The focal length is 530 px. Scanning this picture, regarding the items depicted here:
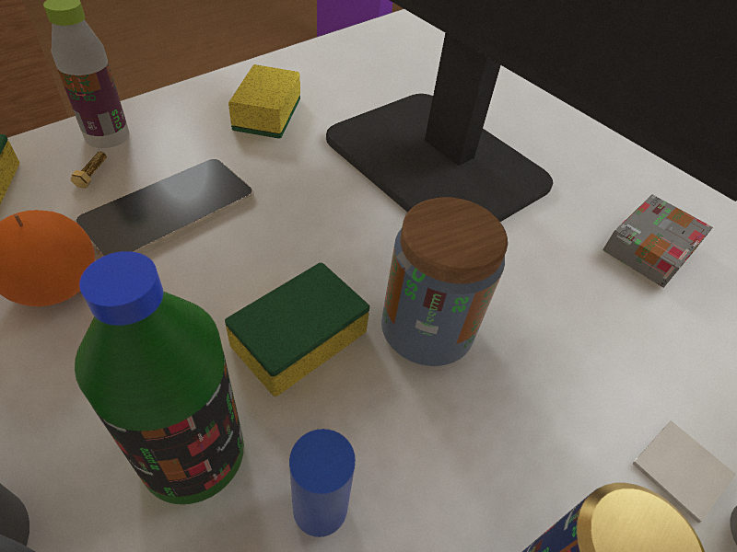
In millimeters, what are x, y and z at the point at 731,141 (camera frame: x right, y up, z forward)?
(239, 89, 347)

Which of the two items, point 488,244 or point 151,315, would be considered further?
point 488,244

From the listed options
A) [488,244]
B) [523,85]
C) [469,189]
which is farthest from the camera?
[523,85]

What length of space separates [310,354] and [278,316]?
0.126ft

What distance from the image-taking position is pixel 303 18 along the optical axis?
2.488 meters

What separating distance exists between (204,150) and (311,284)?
0.250m

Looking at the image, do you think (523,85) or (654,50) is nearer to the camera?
(654,50)

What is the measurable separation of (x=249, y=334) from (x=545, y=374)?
0.767 ft

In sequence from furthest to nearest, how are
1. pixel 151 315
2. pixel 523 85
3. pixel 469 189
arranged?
pixel 523 85 > pixel 469 189 > pixel 151 315

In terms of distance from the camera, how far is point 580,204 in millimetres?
564

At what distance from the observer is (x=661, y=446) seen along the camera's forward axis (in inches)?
15.11

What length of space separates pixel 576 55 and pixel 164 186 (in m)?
0.384

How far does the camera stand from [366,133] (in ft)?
1.966

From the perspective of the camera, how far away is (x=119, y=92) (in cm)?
196.0

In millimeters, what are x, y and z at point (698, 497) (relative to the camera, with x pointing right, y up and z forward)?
(226, -152, 362)

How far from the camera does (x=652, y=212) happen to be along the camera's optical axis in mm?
522

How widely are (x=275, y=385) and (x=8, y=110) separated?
1.596m

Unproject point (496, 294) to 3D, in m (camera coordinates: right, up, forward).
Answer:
(0.114, -0.017, 0.471)

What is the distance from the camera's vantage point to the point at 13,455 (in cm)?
34.6

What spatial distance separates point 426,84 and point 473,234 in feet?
1.371

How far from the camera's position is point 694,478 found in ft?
1.213

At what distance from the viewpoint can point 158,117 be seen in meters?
0.604
